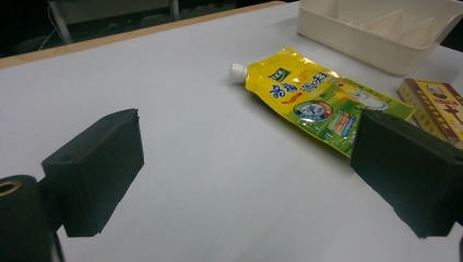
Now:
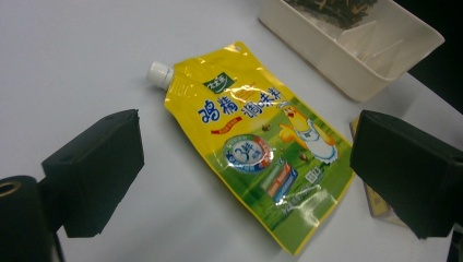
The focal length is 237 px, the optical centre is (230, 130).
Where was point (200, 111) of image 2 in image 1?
[270, 91]
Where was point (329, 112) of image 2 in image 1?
[375, 86]
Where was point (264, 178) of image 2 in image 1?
[330, 122]
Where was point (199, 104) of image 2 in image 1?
[269, 87]
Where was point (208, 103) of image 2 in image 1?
[274, 86]
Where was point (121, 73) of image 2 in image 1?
[210, 78]
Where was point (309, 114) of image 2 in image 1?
[357, 85]
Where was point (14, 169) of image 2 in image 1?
[166, 131]
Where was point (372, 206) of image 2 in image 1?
hidden
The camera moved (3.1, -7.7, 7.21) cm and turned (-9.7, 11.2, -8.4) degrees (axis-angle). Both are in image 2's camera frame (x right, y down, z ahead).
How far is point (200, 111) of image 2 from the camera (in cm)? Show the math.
In image 1: (270, 91)
Lens distortion: small
Without the rotation = (270, 91) rotated by (9.7, -11.2, 8.4) degrees = (232, 52)
Shift in y = 52 - 111 = -59 px
Pixels from centre = 52 - 130 = -78 px
Depth = (focal length * move down - pixels from centre * move ahead) / shift = (237 * (-7.7) - (-78) * 7.21) / (-59) = (-1824.9 - (-562.38)) / (-59) = -1262.52 / (-59) = 21.4 cm
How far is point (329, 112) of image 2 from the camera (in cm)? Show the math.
In image 1: (375, 86)
Lens distortion: small
Without the rotation = (375, 86) rotated by (9.7, -11.2, 8.4) degrees = (329, 67)
Shift in y = 67 - 112 = -45 px
Pixels from centre = 67 - 130 = -63 px
Depth = (focal length * move down - pixels from centre * move ahead) / shift = (237 * (-7.7) - (-63) * 7.21) / (-45) = (-1824.9 - (-454.23)) / (-45) = -1370.67 / (-45) = 30.5 cm
